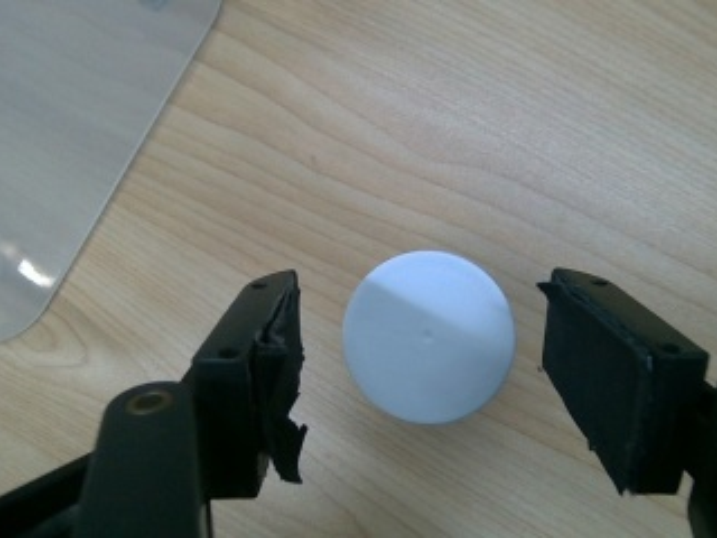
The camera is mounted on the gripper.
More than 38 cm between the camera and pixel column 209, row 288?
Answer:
no
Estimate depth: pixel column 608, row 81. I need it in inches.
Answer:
6.6 in
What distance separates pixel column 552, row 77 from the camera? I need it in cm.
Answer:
17.0 cm
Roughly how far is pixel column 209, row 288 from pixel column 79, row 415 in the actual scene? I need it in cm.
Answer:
6.5 cm
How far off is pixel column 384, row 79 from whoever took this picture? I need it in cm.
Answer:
17.8 cm
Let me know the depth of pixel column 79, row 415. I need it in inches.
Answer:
7.0 in
